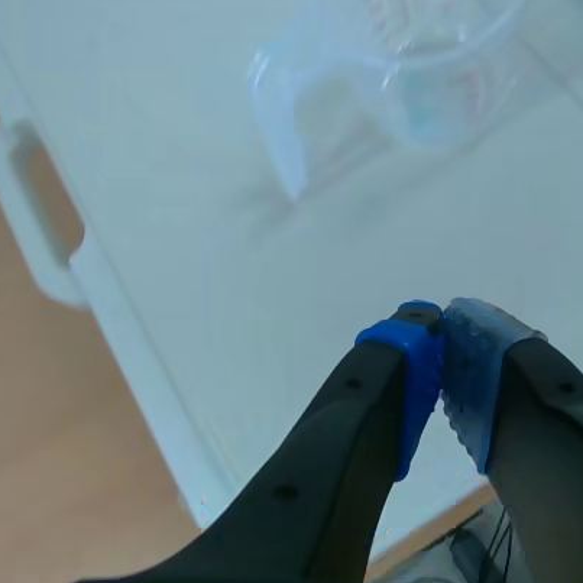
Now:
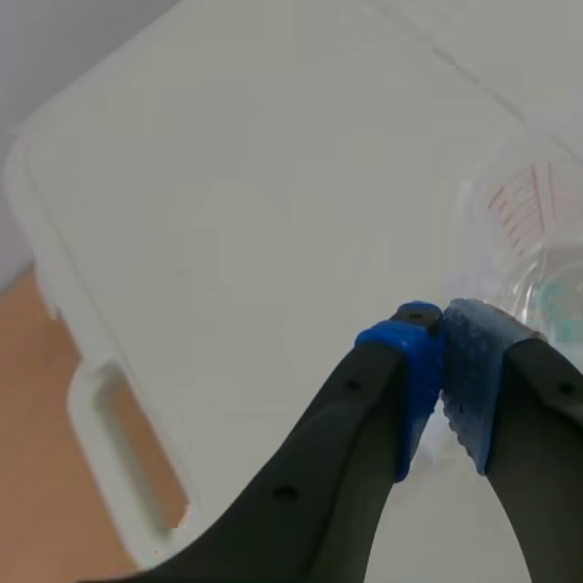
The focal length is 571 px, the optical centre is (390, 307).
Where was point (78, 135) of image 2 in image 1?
out of view
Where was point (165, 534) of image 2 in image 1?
[66, 263]
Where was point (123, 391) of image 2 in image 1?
[35, 148]
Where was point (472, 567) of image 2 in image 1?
[310, 282]
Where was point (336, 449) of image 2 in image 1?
on the gripper
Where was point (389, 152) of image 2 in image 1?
out of view
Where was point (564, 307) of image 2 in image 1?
[415, 86]
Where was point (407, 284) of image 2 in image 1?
[290, 65]
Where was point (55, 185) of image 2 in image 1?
out of view
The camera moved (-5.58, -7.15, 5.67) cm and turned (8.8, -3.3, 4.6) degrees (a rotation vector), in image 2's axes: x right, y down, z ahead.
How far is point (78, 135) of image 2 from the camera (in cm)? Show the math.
Same point in image 1: out of view, so can't triangulate
Estimated depth ≈ 39.4 cm
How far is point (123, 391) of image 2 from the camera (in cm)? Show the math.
Same point in image 1: (35, 148)
Lens distortion: small
Without the rotation = (35, 148) rotated by (-8.8, 3.3, -4.6) degrees = (80, 269)
Parallax in y = 269 - 391 = -122 px
Pixels from centre = 269 - 307 = -38 px
Depth = (focal length · move down - pixels from centre · move ahead) / parallax = (571 · (-7.15) - (-38) · 5.67) / (-122) = (-4082.65 - (-215.46)) / (-122) = -3867.19 / (-122) = 31.7 cm
